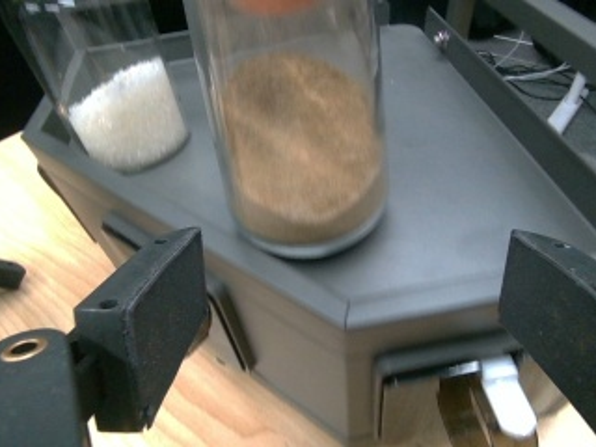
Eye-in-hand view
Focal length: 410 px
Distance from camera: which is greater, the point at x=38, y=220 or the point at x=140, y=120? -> In this photo, of the point at x=38, y=220 and the point at x=140, y=120, the more distant one is the point at x=38, y=220.
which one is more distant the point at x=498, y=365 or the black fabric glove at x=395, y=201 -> I don't see a black fabric glove.
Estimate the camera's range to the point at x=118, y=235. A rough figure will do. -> From where the picture was taken, the point at x=118, y=235 is about 8 in away.
